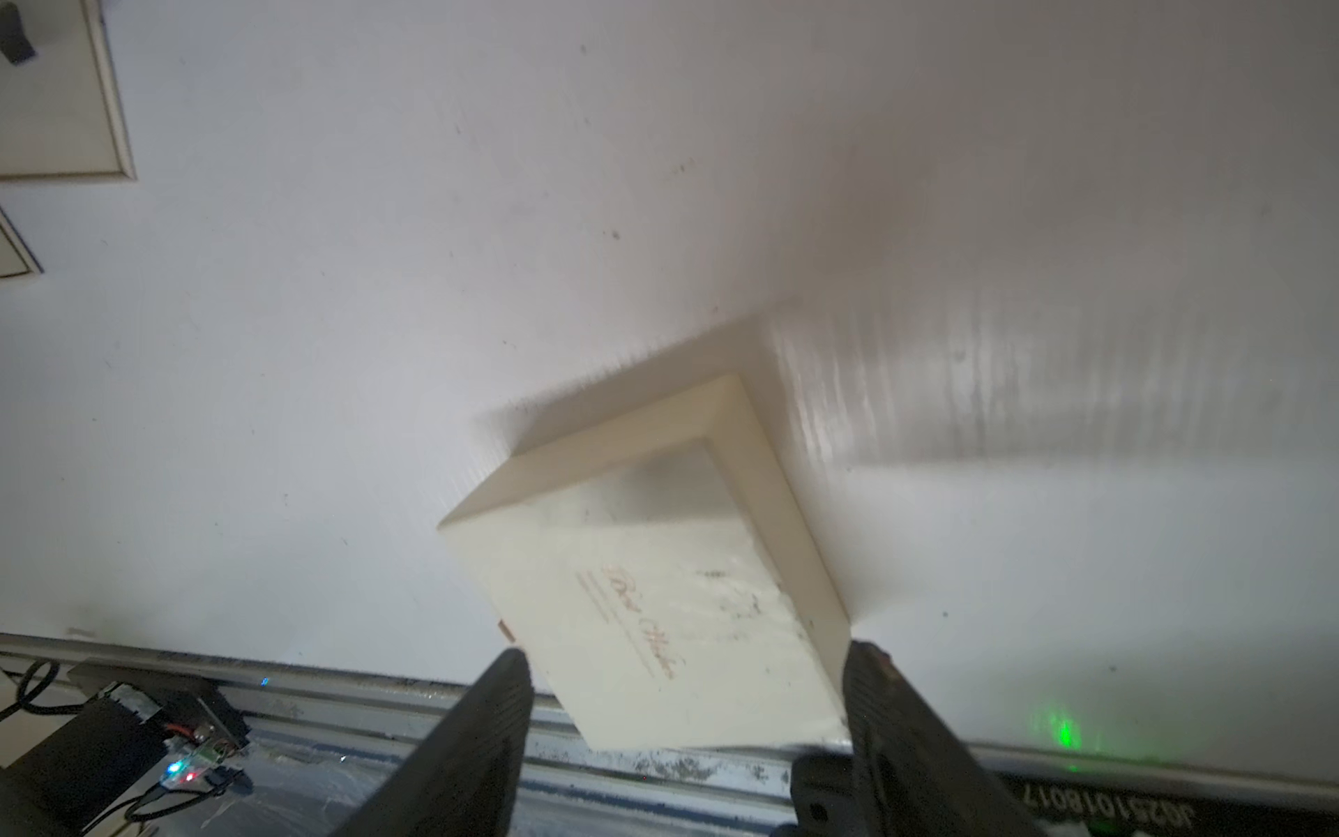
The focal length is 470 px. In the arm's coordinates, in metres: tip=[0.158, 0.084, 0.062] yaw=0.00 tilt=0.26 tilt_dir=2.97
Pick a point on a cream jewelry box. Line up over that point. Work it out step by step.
Cream jewelry box: pixel (636, 552)
Where the gripper would land: (700, 586)
Gap right in the image ≈ -0.017 m
Gap up in the image ≈ 0.007 m
Image right, in the arm's axes = (cos(yaw), sin(yaw)) = (cos(0.00), sin(0.00)) = (1.000, 0.000)
Image up, in the arm's axes = (-sin(yaw), cos(yaw)) = (0.000, 1.000)
Move = gap right × image right + gap up × image up = -0.017 × (1.000, 0.000) + 0.007 × (0.000, 1.000) = (-0.017, 0.007) m
Goal = tip + move = (0.158, 0.084) + (-0.017, 0.007) = (0.141, 0.091) m
Length of the move = √((-0.017)² + 0.007²) = 0.018 m
Already lined up (within 0.02 m)? 0.018 < 0.02, so yes
